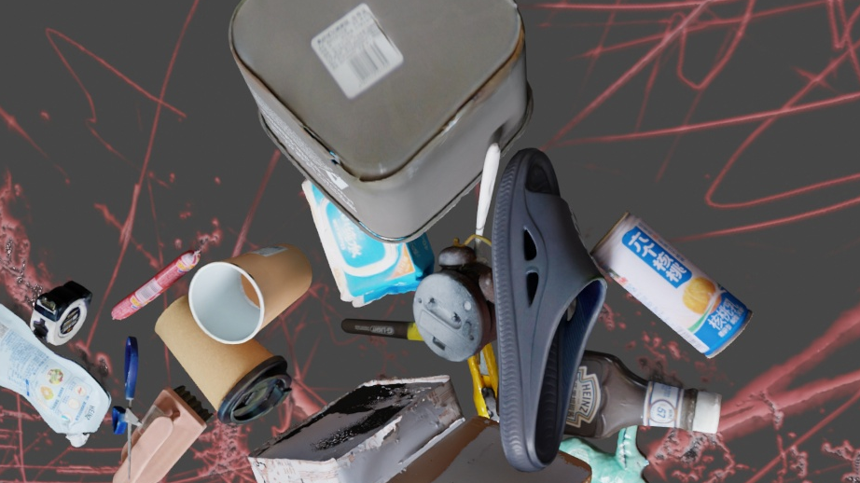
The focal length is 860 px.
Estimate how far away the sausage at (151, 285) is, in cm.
94.2
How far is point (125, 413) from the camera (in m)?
0.95
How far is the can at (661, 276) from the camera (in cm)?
72.3
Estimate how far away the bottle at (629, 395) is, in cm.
77.7
